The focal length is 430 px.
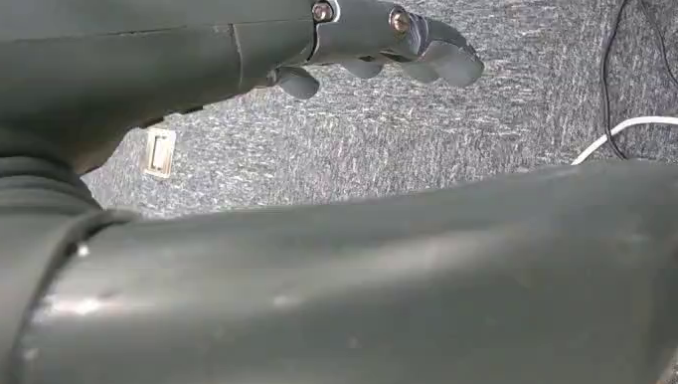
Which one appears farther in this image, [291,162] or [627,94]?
[291,162]

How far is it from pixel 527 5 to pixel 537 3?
14 mm

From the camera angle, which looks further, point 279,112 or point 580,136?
point 279,112

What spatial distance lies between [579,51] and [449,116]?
0.194 metres

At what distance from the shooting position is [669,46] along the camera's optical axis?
0.509m

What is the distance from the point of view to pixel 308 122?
802 mm

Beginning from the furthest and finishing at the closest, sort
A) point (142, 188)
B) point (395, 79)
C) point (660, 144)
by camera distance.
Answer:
point (142, 188) → point (395, 79) → point (660, 144)

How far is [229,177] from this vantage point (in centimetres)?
90.6

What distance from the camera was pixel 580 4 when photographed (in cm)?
57.1

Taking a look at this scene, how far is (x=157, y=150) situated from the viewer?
1051mm

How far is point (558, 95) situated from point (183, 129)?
78.7 centimetres

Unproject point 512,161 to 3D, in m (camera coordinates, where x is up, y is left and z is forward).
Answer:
(0.042, -0.242, 0.592)

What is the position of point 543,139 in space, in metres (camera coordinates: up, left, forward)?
(0.071, -0.278, 0.574)

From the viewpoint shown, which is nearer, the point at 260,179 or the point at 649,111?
the point at 649,111

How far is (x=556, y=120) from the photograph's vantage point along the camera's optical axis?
1.865 feet

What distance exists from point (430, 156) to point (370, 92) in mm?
164

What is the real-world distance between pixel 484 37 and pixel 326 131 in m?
0.307

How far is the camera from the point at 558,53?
0.578 metres

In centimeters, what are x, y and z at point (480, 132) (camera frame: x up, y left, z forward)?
(8.7, -20.7, 62.1)

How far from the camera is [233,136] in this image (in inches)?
35.88

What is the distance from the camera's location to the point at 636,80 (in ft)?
1.719

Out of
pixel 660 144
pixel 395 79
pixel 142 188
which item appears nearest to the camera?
pixel 660 144

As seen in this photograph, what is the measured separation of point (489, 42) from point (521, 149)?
0.173m
